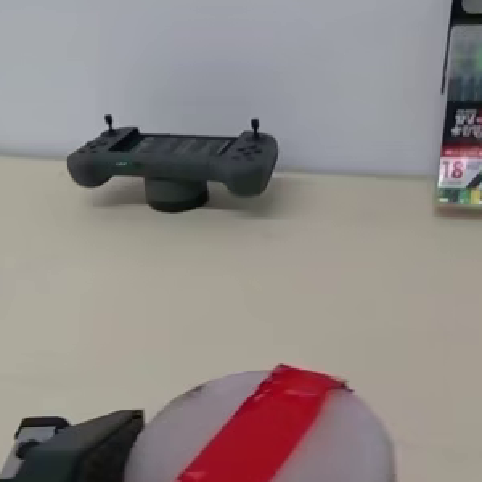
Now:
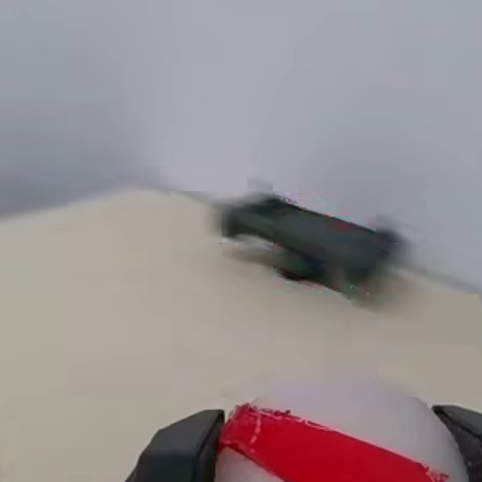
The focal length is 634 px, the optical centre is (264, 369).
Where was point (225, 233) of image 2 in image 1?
[86, 181]
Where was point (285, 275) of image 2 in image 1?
[163, 209]
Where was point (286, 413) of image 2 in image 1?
moved
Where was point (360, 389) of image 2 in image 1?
moved
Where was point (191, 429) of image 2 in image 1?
on the gripper
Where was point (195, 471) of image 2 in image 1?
on the gripper
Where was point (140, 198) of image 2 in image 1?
out of view
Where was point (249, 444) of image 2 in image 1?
on the gripper
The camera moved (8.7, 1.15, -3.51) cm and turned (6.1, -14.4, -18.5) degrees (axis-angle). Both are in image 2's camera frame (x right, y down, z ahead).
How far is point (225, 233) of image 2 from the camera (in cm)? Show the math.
Same point in image 1: (86, 181)
Lens distortion: small
Without the rotation = (86, 181) rotated by (-6.1, 14.4, 18.5) degrees = (304, 236)
Disparity in x = 304 − 225 = 79 px
Pixels from centre = 304 − 264 = 40 px
Depth = (focal length × move right − pixels from centre × move ahead) / disparity = (634 × 8.7 − 40 × (-3.51)) / 79 = (5515.8 − (-140.4)) / 79 = 5656.2 / 79 = 71.6 cm
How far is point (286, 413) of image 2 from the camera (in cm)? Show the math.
Same point in image 1: it moved, so can't triangulate
Depth by eye ≈ 8.3 cm
